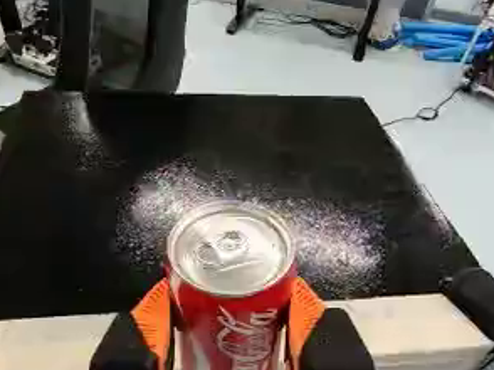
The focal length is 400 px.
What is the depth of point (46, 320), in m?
0.308
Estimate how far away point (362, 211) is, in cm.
41.5
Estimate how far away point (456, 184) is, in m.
1.837
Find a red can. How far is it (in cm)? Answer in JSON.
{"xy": [231, 251], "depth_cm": 17.9}
